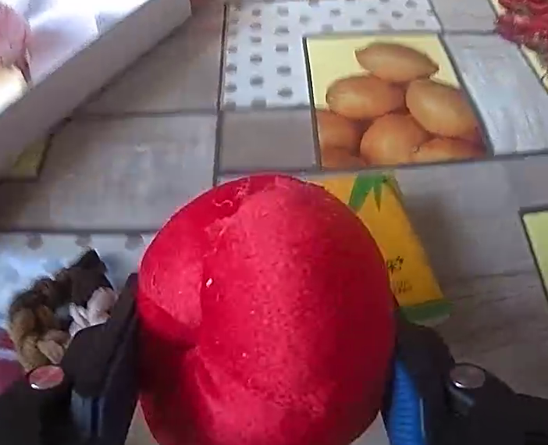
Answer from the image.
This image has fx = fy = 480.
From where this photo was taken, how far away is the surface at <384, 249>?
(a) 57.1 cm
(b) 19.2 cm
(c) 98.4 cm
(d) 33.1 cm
(b)
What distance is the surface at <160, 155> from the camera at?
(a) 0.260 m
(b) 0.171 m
(a)
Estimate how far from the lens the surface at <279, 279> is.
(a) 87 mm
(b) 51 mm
(a)
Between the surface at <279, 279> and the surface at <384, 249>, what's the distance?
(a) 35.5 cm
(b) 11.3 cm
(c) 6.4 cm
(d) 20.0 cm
(b)
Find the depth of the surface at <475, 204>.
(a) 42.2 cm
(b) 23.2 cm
(b)
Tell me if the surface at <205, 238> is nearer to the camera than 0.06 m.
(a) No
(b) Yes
(a)
